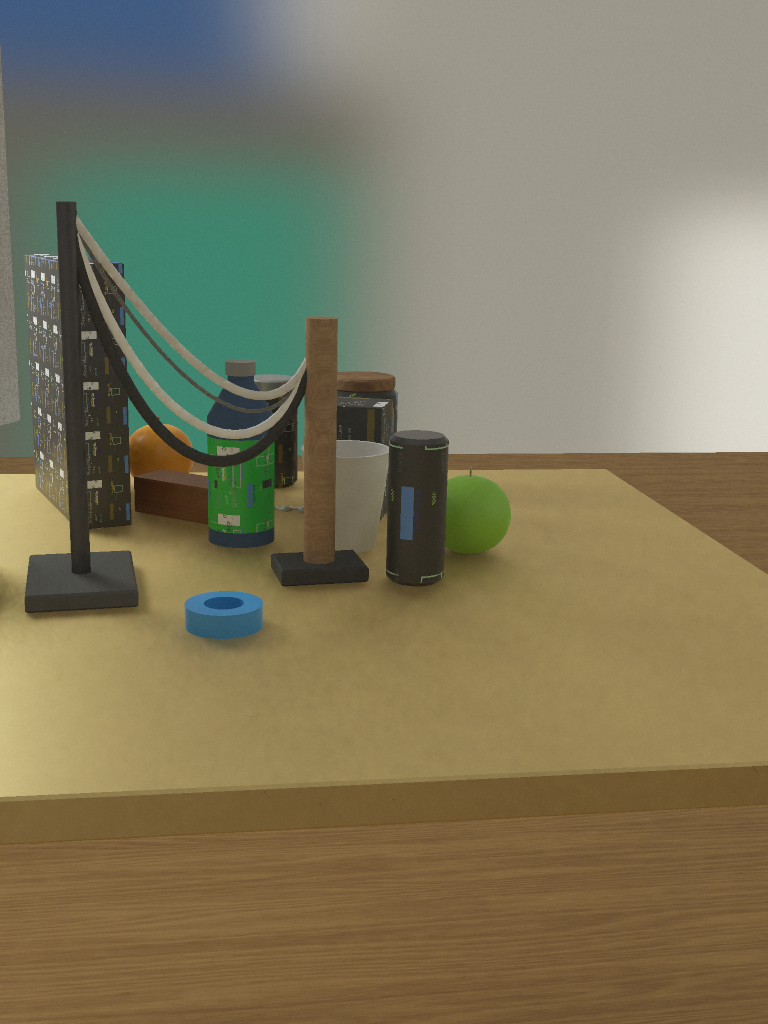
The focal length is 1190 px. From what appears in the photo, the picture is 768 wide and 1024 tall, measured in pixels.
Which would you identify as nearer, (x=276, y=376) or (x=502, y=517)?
(x=502, y=517)

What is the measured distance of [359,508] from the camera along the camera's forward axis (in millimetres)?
1149

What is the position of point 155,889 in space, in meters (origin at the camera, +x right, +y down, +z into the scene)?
(-0.399, 0.659, 2.075)

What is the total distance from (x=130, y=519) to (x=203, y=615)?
1.164 feet

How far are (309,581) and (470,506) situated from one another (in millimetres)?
178

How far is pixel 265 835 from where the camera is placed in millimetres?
2262

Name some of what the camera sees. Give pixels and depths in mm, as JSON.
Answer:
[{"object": "bottle", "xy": [246, 482], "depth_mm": 1158}]

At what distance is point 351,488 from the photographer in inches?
44.84

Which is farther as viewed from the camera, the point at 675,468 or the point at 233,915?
the point at 675,468

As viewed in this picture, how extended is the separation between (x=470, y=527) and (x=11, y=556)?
0.437 metres

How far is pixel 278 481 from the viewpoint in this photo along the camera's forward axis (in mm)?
1419

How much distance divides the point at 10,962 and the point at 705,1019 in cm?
107.1

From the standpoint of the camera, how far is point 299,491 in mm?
1416

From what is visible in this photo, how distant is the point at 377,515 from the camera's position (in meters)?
1.170

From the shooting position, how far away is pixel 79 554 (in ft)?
3.359

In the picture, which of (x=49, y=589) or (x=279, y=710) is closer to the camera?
(x=279, y=710)

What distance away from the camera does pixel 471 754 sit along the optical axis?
73.7 cm

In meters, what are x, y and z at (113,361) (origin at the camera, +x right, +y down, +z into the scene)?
(-0.227, -0.126, 0.995)
